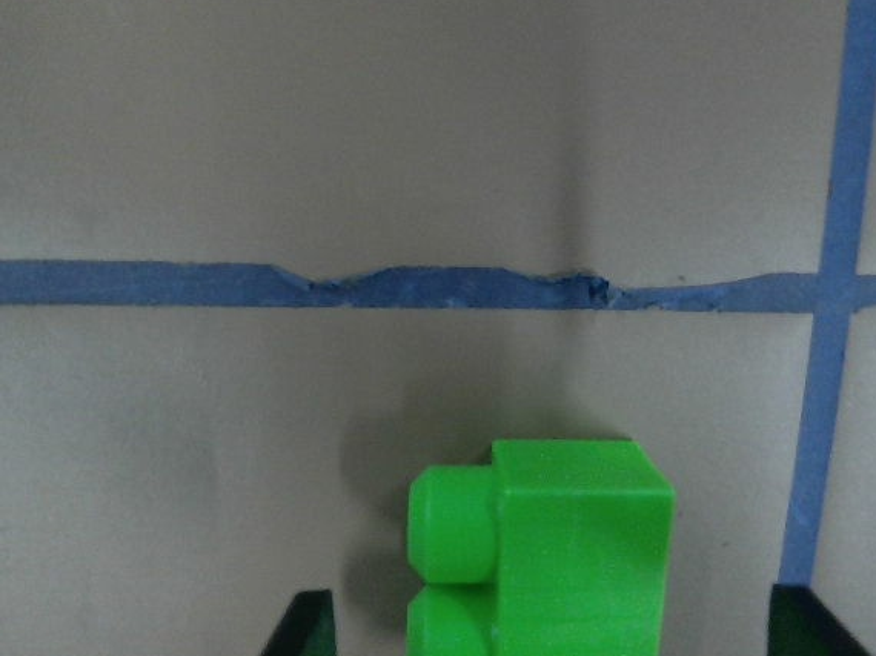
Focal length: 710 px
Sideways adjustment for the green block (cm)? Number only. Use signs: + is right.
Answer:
-0.2
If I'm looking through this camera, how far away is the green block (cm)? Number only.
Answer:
15.2
